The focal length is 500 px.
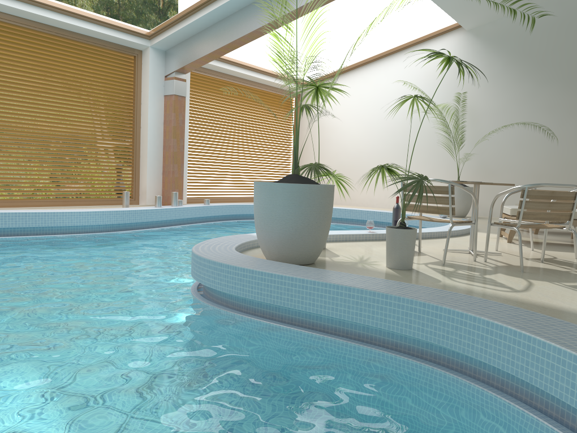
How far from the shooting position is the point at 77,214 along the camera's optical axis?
7095mm

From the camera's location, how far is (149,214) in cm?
810

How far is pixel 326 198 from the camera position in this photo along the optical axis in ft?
12.8

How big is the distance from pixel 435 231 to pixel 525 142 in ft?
18.2

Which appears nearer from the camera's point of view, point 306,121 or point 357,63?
point 357,63

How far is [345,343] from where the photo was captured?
2928 millimetres

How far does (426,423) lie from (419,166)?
417 inches

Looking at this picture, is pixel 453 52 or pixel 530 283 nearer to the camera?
pixel 530 283

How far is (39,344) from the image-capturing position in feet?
8.80

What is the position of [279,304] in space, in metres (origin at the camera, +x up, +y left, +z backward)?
(-0.56, 0.06, -3.19)

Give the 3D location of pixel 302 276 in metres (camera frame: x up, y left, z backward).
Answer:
(-0.37, -0.09, -3.13)

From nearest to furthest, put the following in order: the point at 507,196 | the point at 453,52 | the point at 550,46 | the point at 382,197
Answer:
the point at 507,196 < the point at 550,46 < the point at 453,52 < the point at 382,197

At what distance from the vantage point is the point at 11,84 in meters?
8.12

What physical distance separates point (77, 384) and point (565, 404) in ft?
6.81

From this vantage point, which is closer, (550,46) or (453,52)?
(550,46)

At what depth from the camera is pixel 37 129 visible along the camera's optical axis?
849 centimetres

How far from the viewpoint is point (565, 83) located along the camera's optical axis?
10.2 meters

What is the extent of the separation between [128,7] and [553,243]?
18095 millimetres

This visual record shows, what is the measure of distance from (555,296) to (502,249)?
93.5 inches

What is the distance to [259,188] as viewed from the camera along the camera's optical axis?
3906 mm

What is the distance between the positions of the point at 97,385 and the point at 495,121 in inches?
421

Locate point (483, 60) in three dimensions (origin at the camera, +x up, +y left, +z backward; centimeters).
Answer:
(346, -431, -1110)

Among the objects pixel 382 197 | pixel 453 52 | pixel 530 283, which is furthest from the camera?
pixel 382 197
